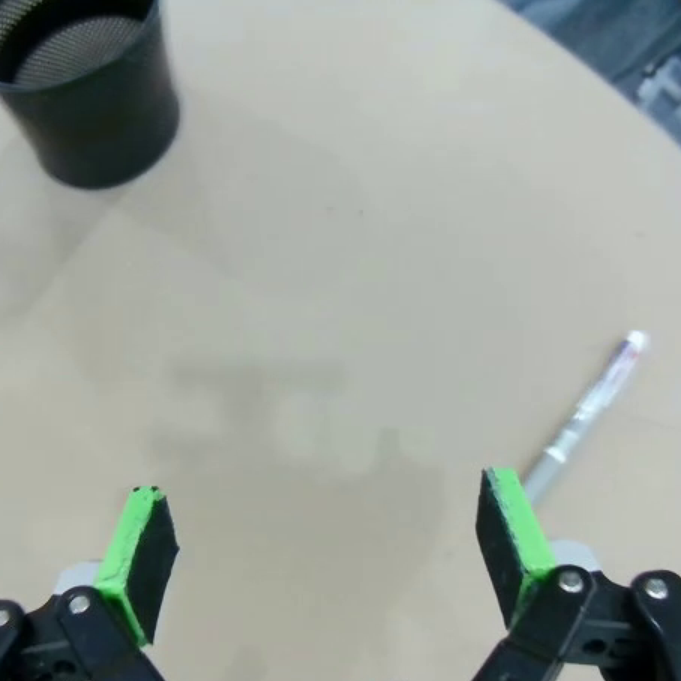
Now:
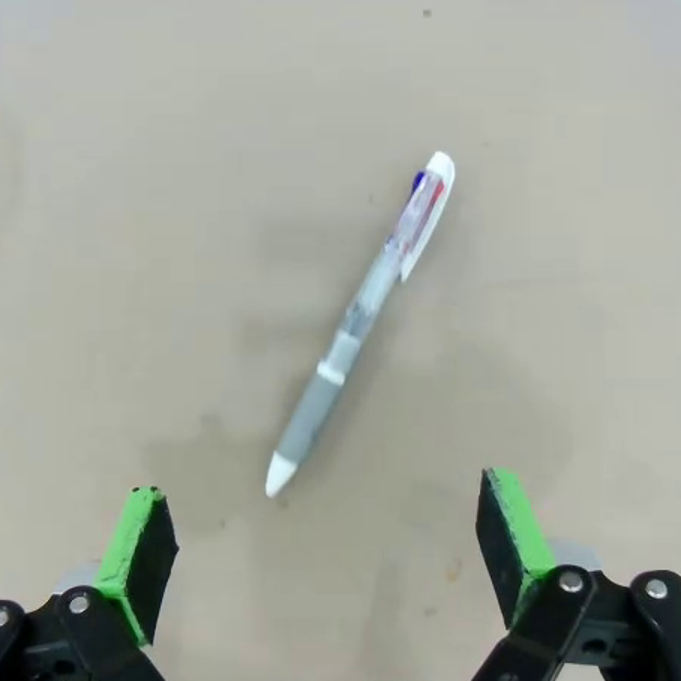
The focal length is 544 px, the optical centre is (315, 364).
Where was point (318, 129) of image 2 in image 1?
[572, 291]
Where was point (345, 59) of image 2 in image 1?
[592, 249]
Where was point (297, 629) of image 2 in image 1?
[472, 651]
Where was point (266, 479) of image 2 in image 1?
hidden
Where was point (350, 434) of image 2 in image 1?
[550, 501]
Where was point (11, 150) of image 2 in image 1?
[356, 212]
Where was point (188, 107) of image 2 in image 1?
[498, 243]
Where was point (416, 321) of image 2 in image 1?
[601, 434]
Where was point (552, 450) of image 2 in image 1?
[651, 536]
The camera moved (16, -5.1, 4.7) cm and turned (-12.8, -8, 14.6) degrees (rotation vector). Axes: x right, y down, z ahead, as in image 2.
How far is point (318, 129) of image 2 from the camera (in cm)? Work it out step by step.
Match in image 1: (572, 291)
Lens distortion: too large to triangulate
Estimated depth ≈ 19.7 cm
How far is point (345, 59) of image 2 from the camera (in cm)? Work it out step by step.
Match in image 1: (592, 249)
Lens distortion: too large to triangulate
Estimated depth ≈ 19.3 cm
